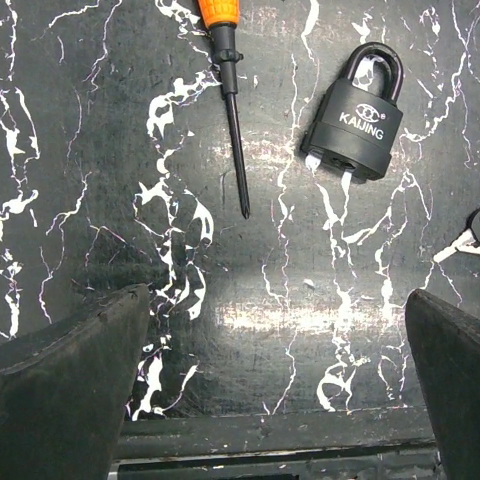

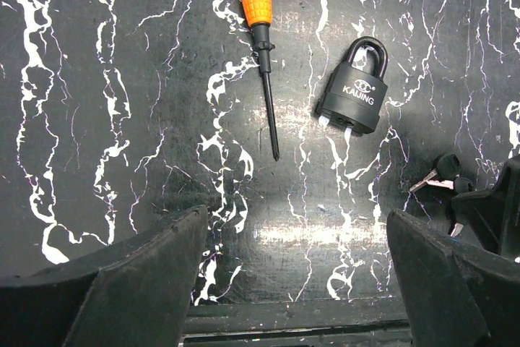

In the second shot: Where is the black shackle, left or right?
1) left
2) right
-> 2
